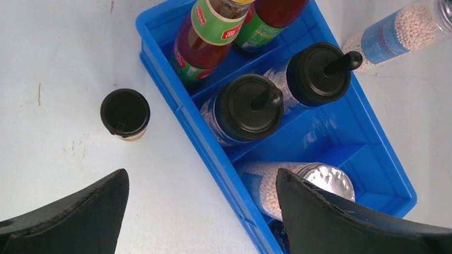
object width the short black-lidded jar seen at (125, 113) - 4.1 centimeters
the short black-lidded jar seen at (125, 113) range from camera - 21.7 centimeters
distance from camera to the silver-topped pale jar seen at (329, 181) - 20.5 centimeters
